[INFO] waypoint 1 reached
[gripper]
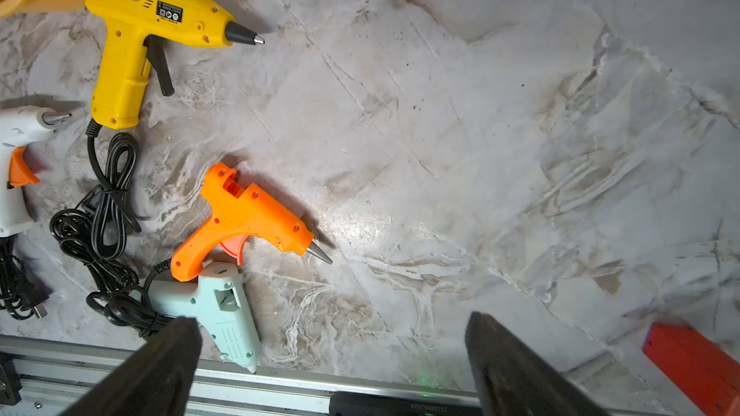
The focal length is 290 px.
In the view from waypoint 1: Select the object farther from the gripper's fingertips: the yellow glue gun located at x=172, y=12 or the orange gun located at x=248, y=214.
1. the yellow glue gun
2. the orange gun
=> 1
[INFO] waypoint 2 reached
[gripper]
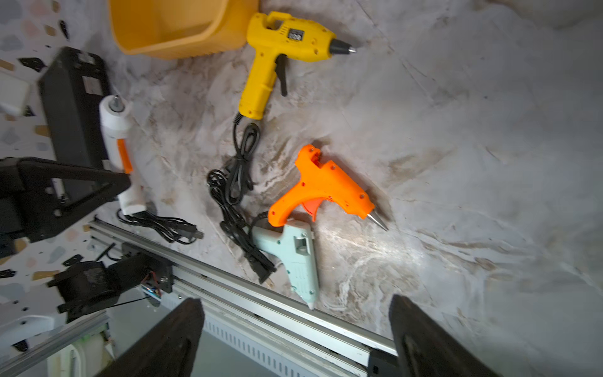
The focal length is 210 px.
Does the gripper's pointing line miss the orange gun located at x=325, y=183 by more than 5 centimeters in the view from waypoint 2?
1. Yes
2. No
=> 2
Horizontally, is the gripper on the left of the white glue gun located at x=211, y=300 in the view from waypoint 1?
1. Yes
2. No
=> 2
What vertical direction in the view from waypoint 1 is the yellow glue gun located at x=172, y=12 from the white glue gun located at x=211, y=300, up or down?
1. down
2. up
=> 2
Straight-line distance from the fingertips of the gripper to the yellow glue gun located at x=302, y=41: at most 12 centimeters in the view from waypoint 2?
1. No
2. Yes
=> 1
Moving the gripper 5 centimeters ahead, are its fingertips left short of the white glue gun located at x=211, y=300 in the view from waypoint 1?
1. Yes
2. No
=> 1
